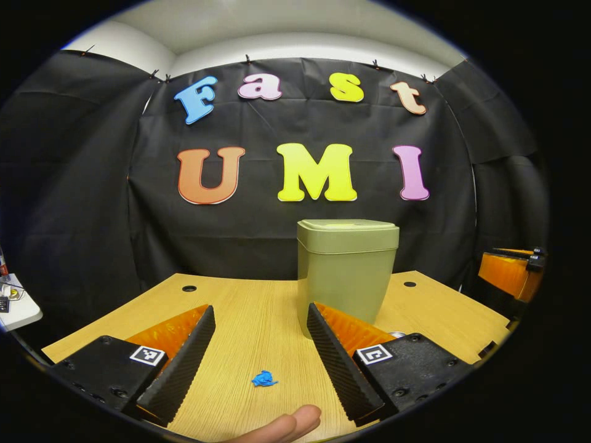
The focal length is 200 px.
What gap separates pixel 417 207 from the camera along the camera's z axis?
817mm

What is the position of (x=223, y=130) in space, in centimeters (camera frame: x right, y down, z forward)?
(-31.4, -48.4, 77.2)

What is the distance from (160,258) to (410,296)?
1000mm

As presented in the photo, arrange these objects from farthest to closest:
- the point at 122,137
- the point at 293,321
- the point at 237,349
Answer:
the point at 122,137 > the point at 293,321 > the point at 237,349

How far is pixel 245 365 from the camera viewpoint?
0.794 feet

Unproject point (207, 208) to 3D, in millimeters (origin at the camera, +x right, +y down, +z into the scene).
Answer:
(-359, -64, 747)

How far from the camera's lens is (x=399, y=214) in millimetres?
820

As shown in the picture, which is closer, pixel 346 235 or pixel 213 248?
pixel 346 235

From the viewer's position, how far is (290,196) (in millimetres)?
806

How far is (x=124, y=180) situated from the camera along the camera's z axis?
62.5 centimetres

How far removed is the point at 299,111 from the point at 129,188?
901 millimetres

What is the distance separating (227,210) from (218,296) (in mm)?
393

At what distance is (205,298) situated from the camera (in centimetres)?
50.0

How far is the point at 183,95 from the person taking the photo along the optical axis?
712 millimetres

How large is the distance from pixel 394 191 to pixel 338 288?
69.9cm

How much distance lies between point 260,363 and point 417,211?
3.015 ft

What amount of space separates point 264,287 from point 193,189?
0.54m

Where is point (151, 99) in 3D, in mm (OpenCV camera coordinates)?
(-751, -795, 661)

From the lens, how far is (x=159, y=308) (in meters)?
0.38

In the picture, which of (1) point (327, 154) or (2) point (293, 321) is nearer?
(2) point (293, 321)

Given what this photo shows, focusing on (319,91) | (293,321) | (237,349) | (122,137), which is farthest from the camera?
(319,91)

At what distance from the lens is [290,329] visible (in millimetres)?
378
